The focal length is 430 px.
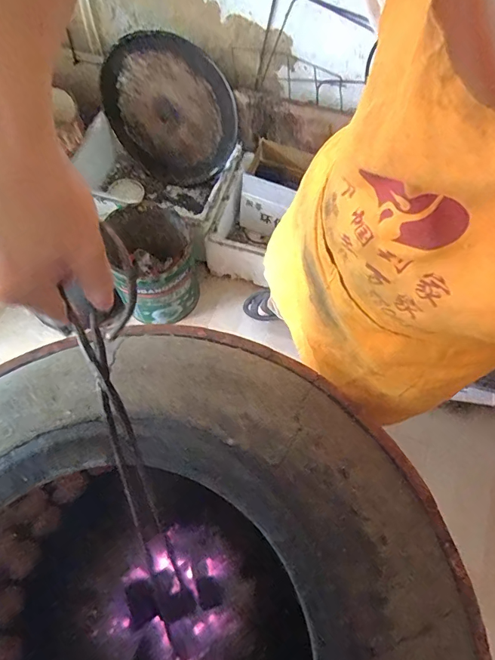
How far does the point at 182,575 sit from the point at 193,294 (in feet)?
2.906

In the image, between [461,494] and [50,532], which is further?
[461,494]

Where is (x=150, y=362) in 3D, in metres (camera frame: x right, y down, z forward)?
(-0.118, 0.040, 0.519)

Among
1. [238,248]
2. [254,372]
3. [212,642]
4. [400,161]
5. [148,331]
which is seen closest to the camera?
[400,161]

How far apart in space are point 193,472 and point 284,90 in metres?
1.413

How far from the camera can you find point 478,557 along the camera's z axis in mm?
1402

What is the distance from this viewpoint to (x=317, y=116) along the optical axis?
4.855 ft

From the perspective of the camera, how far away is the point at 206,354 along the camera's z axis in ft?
1.811

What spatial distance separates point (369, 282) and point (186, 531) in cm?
74.5

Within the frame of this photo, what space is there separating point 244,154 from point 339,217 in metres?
1.296

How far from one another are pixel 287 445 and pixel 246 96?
1.372m

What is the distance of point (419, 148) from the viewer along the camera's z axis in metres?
0.228

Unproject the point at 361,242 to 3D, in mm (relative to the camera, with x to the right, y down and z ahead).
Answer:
(99, -76, 368)

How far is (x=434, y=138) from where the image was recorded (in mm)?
217

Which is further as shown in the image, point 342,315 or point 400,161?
point 342,315

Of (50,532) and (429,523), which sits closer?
(429,523)

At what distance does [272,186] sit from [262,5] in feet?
1.680

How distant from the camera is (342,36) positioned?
1308 millimetres

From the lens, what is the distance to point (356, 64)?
135.1 centimetres

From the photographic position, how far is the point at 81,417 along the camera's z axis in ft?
1.577

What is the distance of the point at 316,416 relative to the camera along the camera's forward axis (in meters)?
0.518

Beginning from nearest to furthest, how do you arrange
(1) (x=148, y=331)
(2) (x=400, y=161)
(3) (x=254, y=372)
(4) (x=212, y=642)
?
(2) (x=400, y=161)
(3) (x=254, y=372)
(1) (x=148, y=331)
(4) (x=212, y=642)

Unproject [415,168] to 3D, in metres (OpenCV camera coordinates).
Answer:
(0.094, -0.090, 0.238)
